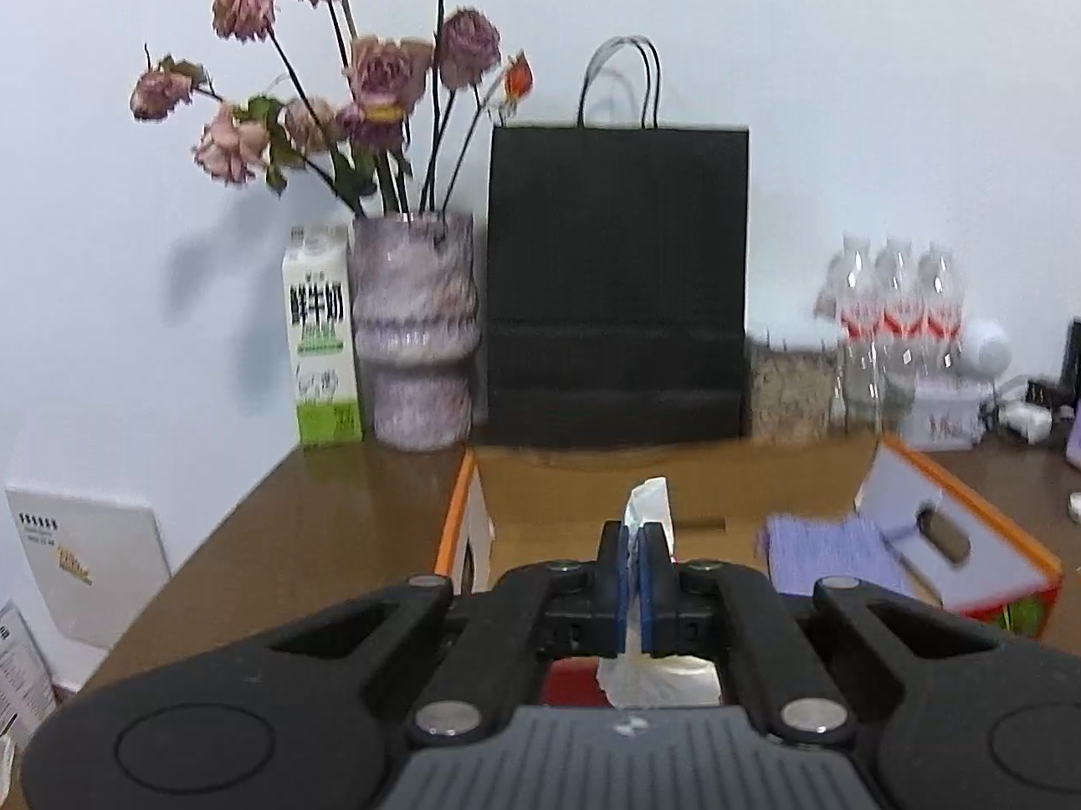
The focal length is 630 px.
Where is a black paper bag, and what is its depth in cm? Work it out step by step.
Location: (617, 231)
Opposite edges: (488, 284), (744, 288)
Size in pixels = sqrt((744 - 488)**2 + (288 - 284)**2) = 256 px
Physical size ~ 25.1 cm
Distance from the camera = focal length * physical size / size in pixels = 630 * 25.1 / 256 = 61.8 cm
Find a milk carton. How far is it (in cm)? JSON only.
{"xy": [315, 272], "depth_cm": 58.5}
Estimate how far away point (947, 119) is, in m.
0.686
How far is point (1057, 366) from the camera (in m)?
0.795
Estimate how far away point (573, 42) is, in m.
0.635
